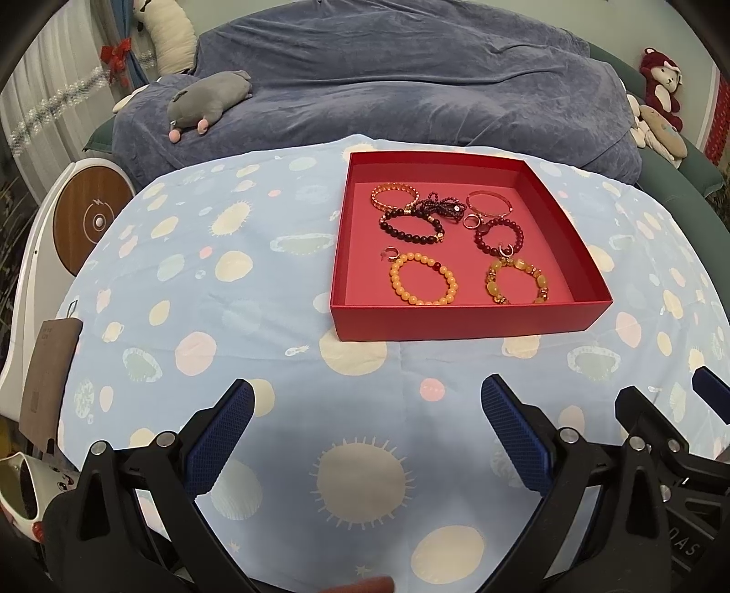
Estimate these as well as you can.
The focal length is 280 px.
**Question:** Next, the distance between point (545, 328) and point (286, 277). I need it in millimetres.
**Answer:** About 248 mm apart.

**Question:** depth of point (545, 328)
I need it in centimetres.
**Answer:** 20.6 cm.

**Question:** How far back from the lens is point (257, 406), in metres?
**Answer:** I'd say 0.197 m.

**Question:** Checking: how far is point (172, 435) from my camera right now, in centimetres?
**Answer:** 6.3 cm.

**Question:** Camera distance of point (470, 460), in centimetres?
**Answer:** Roughly 16.4 cm from the viewpoint.

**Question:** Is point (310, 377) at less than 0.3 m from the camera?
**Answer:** Yep

